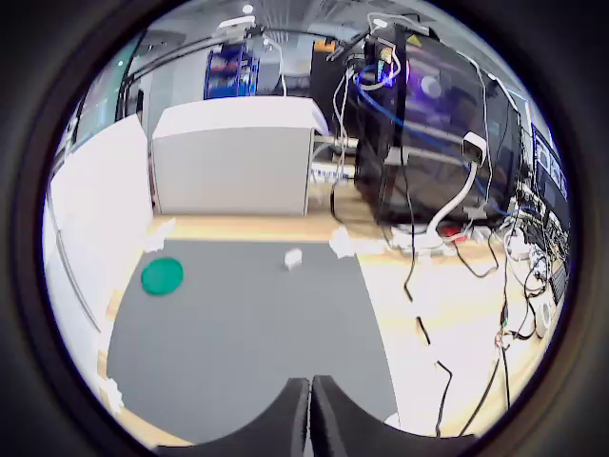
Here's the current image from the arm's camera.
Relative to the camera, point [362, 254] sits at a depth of 46.0 centimetres.
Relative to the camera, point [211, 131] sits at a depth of 43.8 centimetres.
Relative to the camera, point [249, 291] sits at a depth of 37.0 centimetres.
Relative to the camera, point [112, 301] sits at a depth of 29.7 centimetres.
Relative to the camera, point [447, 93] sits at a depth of 37.3 centimetres.
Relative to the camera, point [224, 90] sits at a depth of 408.0 centimetres.
